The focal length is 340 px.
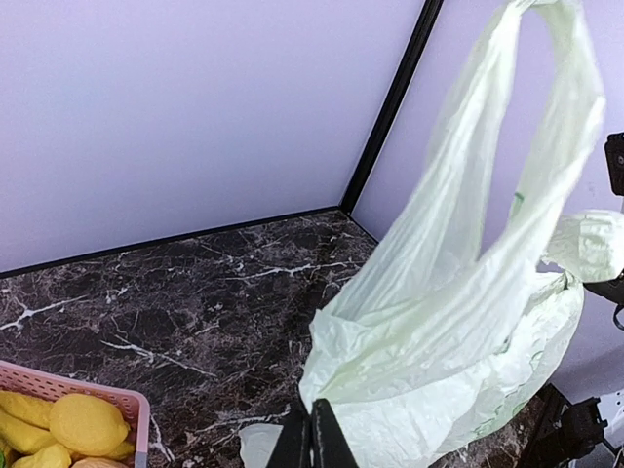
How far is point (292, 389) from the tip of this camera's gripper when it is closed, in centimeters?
38.3

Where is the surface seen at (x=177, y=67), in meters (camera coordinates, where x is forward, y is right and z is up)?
(0.435, -0.188, 0.251)

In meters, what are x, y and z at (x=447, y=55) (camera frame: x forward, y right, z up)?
(0.655, 0.335, 0.421)

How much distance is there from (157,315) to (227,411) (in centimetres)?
18.0

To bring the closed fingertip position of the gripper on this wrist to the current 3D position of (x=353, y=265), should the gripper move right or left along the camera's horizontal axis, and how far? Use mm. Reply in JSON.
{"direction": "right", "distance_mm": 105}

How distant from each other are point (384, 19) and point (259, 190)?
0.469 m

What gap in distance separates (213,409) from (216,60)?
19.87 inches

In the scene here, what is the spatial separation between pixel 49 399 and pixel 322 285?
49.5cm

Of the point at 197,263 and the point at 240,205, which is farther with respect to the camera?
the point at 240,205

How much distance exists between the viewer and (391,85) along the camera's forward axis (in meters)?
0.760

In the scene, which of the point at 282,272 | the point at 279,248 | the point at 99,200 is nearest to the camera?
the point at 99,200

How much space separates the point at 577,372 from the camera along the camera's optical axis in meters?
0.528

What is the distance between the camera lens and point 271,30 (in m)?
0.486

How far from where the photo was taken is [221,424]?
364mm

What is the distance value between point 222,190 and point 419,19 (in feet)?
2.018

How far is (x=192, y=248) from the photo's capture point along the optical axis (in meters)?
0.601

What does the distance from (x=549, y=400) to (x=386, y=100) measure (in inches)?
32.01

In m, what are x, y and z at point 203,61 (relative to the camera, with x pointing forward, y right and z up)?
(0.453, -0.155, 0.267)

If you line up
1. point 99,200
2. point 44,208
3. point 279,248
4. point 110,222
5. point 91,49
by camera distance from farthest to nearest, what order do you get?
1. point 279,248
2. point 110,222
3. point 99,200
4. point 44,208
5. point 91,49

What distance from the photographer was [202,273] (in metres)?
0.560

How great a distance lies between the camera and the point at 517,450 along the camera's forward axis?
0.421 m

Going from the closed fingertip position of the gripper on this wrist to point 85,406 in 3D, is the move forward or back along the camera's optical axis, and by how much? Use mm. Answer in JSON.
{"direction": "forward", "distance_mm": 153}

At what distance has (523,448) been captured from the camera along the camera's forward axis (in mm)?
428

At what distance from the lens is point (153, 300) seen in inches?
18.89

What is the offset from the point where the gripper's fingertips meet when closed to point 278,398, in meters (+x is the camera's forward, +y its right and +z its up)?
(0.327, -0.037, -0.168)

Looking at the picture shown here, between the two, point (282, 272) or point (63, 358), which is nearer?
point (63, 358)

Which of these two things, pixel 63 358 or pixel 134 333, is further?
pixel 134 333
